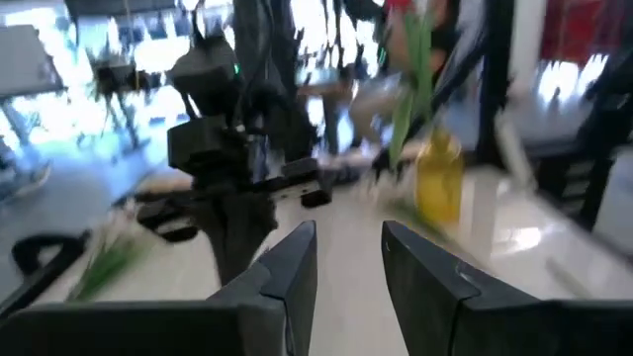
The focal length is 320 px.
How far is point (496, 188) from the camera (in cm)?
54.4
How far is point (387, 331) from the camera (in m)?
0.337
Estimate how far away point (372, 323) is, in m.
0.349
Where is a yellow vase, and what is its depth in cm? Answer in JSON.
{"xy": [440, 159], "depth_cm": 43.8}
